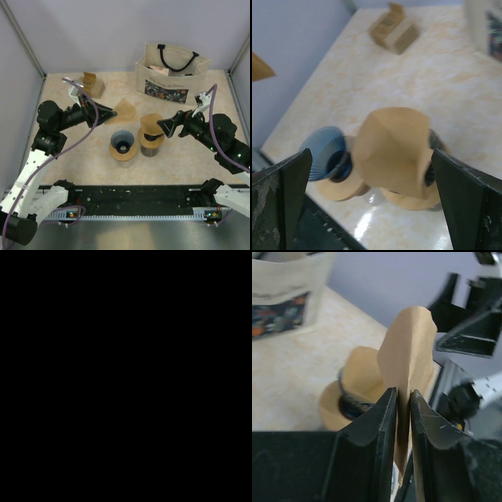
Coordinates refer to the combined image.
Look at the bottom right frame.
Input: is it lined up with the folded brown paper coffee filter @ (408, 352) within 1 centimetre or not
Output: No.
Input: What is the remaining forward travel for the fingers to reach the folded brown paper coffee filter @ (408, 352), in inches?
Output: 0.7 inches.
